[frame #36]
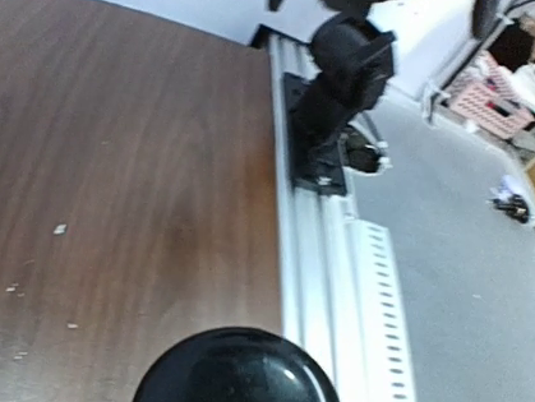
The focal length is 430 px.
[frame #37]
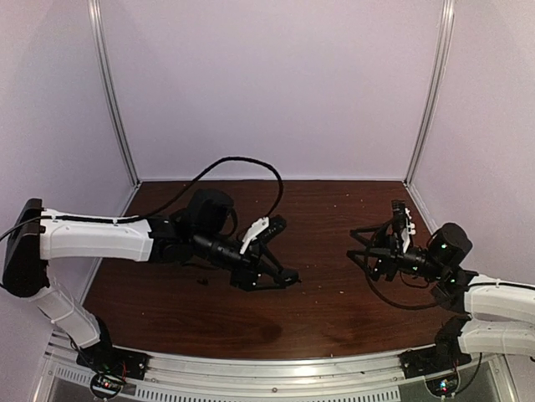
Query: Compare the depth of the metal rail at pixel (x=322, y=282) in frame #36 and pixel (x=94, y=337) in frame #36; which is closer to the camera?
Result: pixel (x=94, y=337) in frame #36
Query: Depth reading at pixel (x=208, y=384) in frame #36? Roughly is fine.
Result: around 8 cm
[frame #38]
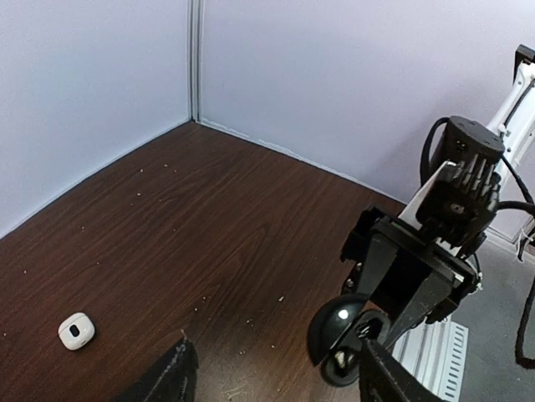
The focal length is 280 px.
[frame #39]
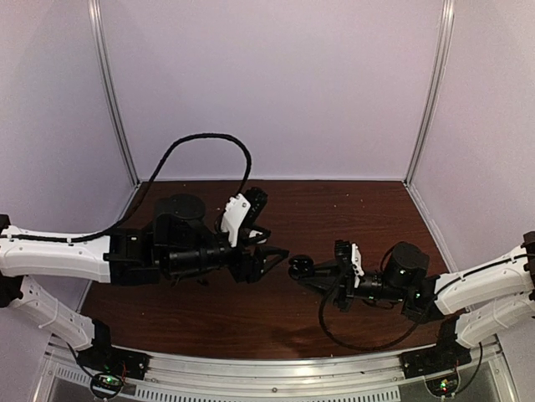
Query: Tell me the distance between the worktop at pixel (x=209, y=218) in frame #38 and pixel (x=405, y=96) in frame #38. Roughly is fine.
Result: around 48 cm
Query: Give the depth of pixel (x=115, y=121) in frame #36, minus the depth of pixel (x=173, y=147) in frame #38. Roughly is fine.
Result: -30 cm
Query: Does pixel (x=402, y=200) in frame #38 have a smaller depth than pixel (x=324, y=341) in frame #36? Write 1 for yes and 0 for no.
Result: 0
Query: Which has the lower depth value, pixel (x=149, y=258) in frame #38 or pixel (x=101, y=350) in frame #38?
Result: pixel (x=101, y=350) in frame #38
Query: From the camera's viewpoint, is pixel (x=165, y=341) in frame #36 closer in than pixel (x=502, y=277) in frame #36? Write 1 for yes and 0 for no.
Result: 1
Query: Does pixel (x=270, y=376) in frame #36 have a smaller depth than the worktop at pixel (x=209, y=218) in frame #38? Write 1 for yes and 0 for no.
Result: 1
